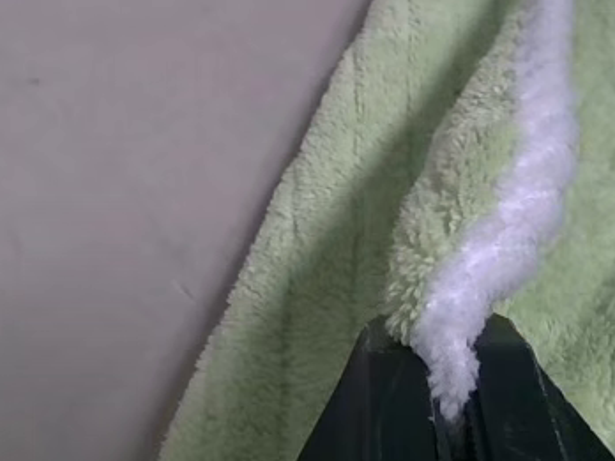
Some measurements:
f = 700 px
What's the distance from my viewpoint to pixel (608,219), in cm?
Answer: 13.0 cm
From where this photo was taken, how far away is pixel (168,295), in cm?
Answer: 15.0 cm
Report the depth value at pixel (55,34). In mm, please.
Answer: 205 mm
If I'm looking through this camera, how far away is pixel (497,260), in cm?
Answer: 8.0 cm
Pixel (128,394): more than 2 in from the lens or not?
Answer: Yep
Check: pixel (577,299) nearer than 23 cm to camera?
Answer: Yep
